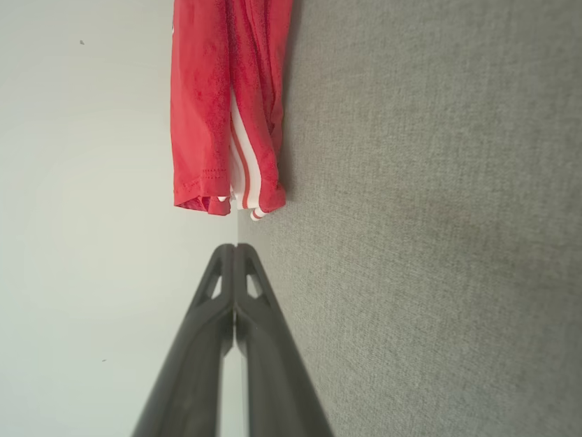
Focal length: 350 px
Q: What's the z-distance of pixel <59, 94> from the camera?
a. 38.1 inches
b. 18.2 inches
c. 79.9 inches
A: b.
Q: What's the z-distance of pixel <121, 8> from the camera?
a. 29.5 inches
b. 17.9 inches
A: b.
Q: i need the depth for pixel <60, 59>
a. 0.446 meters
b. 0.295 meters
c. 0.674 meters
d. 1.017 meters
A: a.
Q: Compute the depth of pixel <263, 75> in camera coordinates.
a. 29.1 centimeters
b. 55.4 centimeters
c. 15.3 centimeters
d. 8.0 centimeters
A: a.
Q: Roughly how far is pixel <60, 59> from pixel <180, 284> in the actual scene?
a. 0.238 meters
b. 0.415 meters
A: b.
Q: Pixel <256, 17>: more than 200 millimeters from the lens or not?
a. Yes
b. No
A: a.
